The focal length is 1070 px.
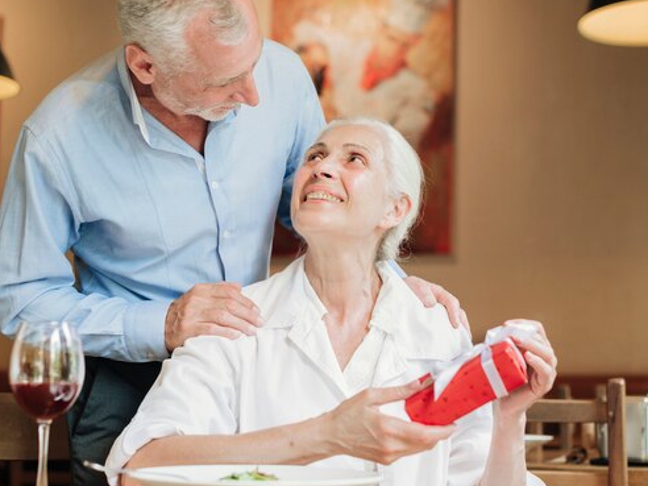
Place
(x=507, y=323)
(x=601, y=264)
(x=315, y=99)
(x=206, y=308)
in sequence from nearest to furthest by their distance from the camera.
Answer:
(x=507, y=323) → (x=206, y=308) → (x=315, y=99) → (x=601, y=264)

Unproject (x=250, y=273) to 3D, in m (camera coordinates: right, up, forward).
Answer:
(-0.17, -0.07, 2.42)

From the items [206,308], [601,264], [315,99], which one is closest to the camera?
[206,308]

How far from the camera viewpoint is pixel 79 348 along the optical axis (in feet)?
4.86

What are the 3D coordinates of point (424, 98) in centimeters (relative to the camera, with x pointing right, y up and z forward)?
(61, 87, 645)

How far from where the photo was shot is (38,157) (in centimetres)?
217

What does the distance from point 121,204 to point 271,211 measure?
1.23ft

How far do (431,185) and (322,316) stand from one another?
436 cm

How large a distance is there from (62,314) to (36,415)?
27.9 inches

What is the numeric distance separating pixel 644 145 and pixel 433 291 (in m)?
4.30

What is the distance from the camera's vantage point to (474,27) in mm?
6441

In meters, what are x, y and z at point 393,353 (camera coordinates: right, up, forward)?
(0.13, -0.21, 2.07)

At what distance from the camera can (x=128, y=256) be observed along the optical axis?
2.29 m

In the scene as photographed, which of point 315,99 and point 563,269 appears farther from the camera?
point 563,269

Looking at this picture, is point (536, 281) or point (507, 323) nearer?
point (507, 323)

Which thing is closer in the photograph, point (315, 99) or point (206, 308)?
point (206, 308)

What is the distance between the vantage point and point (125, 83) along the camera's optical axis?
2269mm

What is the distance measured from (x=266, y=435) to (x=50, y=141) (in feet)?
2.76

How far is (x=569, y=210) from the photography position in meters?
6.23

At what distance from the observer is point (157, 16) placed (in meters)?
2.14

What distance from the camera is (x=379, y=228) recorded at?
7.53ft

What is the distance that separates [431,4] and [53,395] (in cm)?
540

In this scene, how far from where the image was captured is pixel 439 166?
6.41 m
